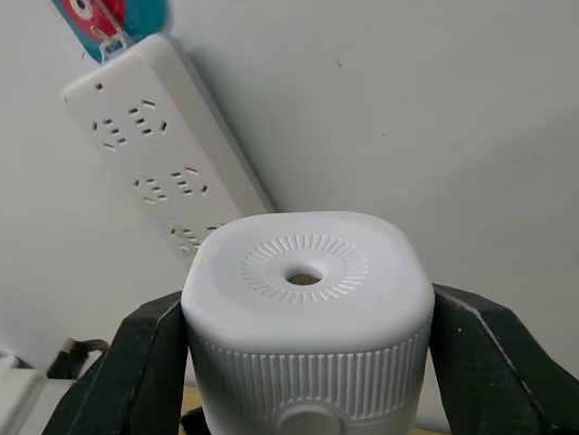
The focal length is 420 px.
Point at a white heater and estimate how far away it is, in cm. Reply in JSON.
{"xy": [308, 334], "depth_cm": 7.8}
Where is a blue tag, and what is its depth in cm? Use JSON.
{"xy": [112, 20], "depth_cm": 22.8}
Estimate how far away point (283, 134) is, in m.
0.239
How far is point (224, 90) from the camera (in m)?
0.236
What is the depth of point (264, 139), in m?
0.246
